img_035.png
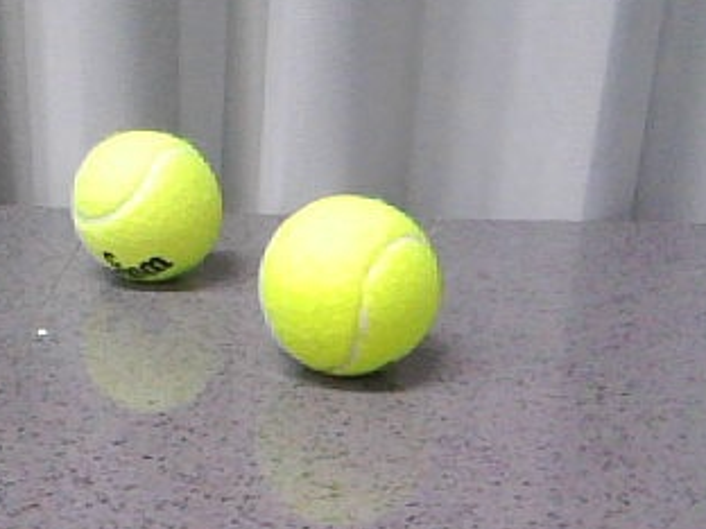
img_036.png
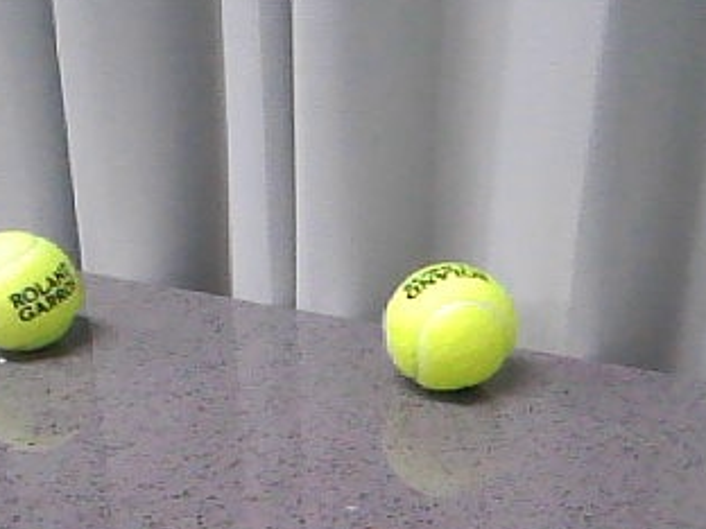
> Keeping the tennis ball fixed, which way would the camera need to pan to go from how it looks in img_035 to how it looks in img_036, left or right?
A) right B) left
B) left
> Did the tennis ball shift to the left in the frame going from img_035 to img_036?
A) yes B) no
B) no
